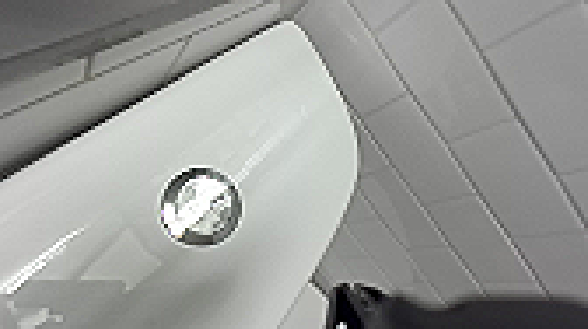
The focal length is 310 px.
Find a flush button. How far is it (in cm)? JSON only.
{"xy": [201, 201], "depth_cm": 22.5}
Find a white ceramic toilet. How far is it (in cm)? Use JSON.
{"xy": [169, 218], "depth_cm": 21.0}
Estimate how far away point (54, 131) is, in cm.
19.3
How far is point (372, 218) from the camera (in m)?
0.51
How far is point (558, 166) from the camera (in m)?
0.32
